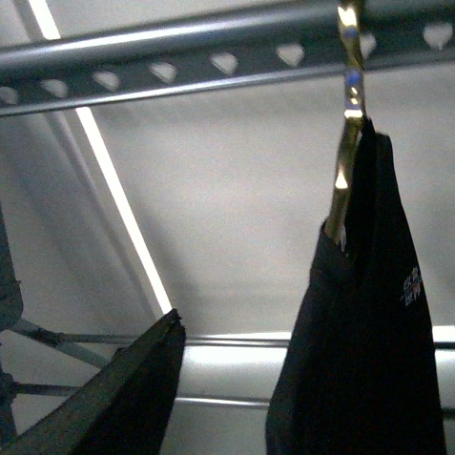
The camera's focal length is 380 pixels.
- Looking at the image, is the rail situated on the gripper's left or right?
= left
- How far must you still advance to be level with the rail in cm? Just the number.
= 25.4
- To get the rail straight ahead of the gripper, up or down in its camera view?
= up
